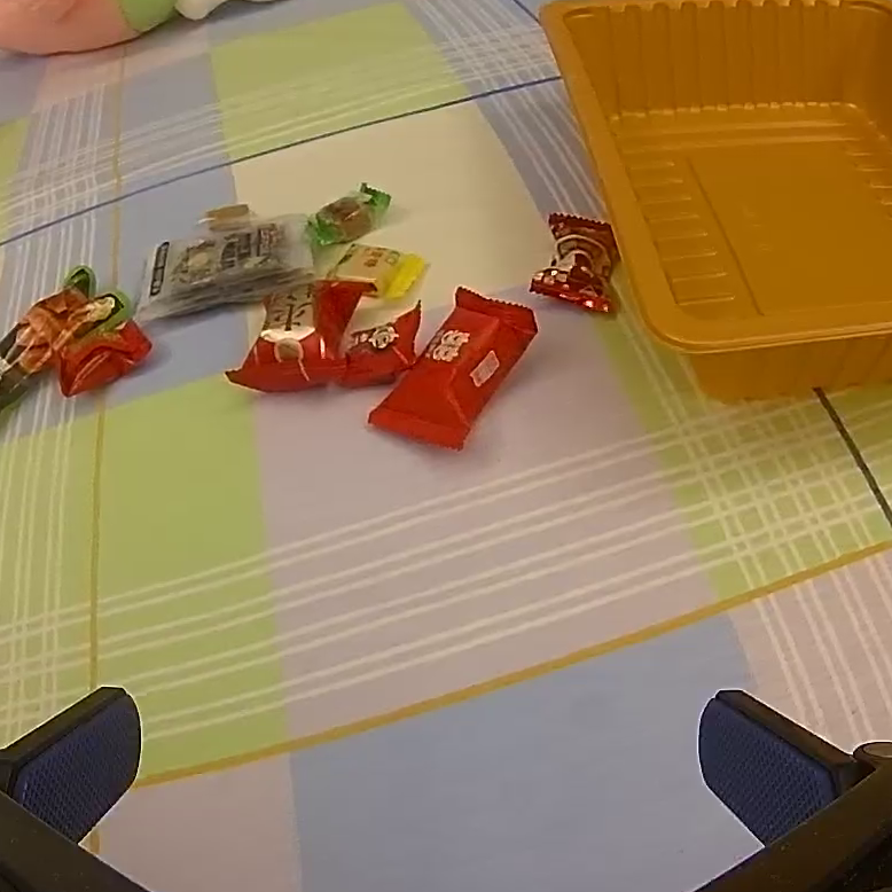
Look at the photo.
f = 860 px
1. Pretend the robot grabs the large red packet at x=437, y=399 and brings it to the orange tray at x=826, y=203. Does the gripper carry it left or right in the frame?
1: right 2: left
1
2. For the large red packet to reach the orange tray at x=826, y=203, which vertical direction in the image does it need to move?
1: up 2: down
1
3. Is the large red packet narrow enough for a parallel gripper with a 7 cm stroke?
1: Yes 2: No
1
